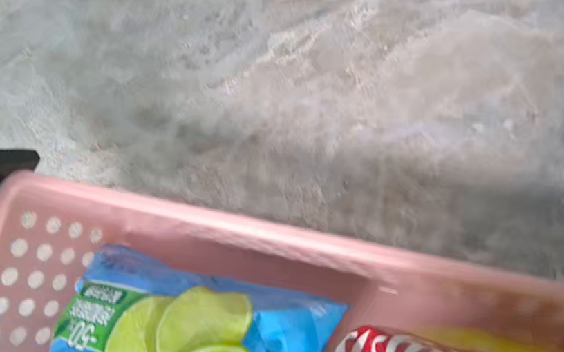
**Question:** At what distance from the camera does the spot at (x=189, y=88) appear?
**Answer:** Looking through the camera, the spot at (x=189, y=88) is about 32.4 cm away.

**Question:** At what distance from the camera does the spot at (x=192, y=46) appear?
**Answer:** Looking through the camera, the spot at (x=192, y=46) is about 33.2 cm away.

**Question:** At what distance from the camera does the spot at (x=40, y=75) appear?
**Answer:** Looking through the camera, the spot at (x=40, y=75) is about 38.2 cm away.

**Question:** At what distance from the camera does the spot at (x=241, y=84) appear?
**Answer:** Looking through the camera, the spot at (x=241, y=84) is about 30.9 cm away.

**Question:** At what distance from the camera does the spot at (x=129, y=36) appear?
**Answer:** Looking through the camera, the spot at (x=129, y=36) is about 35.6 cm away.

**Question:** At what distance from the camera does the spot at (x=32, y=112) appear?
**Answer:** Looking through the camera, the spot at (x=32, y=112) is about 37.6 cm away.

